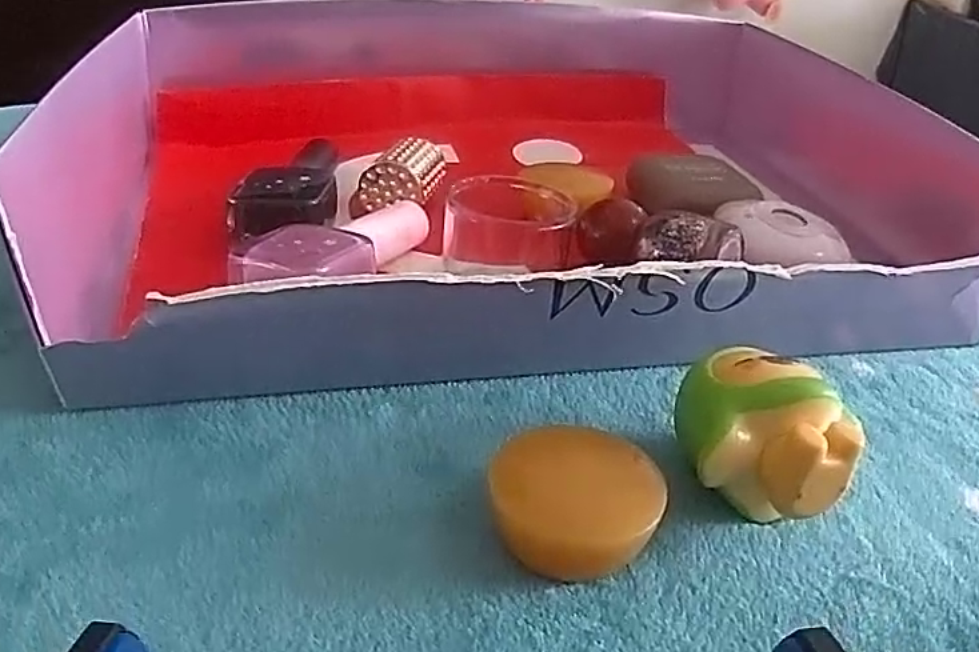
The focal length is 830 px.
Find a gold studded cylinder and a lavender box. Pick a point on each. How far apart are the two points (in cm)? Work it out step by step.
Gold studded cylinder: pixel (404, 174), depth ≈ 29.0 cm
Lavender box: pixel (930, 210), depth ≈ 28.0 cm
Gap across the image ≈ 20.6 cm
Depth gap = 29.0 - 28.0 = 1.0 cm
Distance = √(gap across the image² + depth gap²) = √(20.6² + 1.0²) = 20.6 cm
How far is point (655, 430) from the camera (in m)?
0.211
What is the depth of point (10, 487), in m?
0.179
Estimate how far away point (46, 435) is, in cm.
19.5
